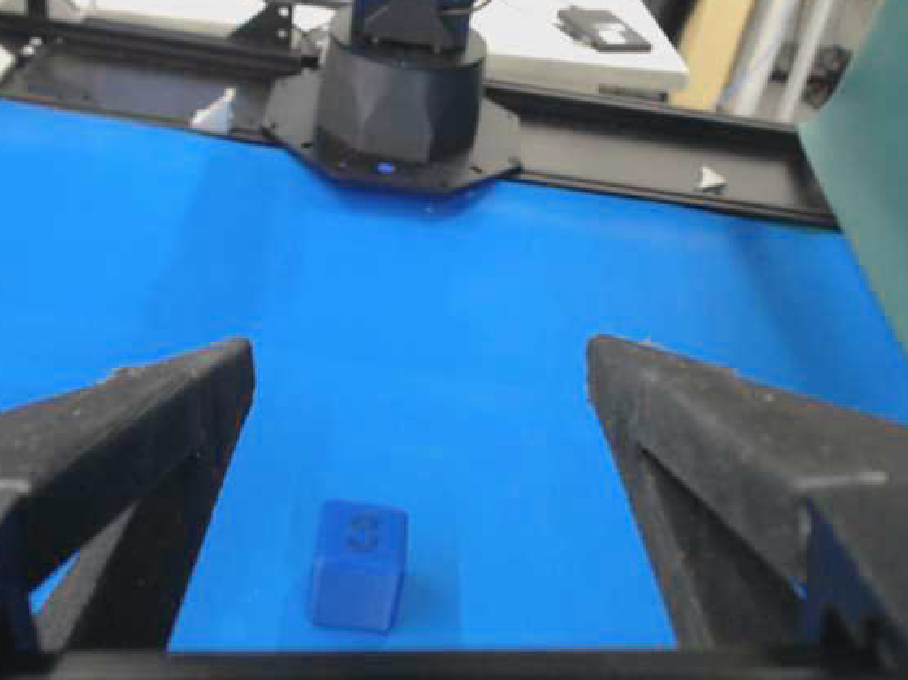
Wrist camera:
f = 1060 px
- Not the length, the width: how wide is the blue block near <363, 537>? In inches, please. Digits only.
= 1.5
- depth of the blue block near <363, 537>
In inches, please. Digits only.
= 17.7
